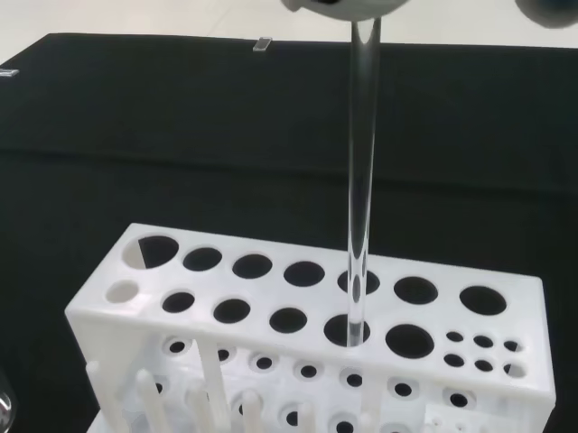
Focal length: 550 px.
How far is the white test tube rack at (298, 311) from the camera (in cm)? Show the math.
True span ≈ 22.8 cm
Edge pixels: (72, 328), (546, 328)
Apparent span = 546 − 72 = 474 px
Depth = focal length × true span ÷ apparent span = 550 × 22.8 ÷ 474 = 26.5 cm
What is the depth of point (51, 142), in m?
0.586
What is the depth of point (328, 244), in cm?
43.9
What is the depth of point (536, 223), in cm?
45.2
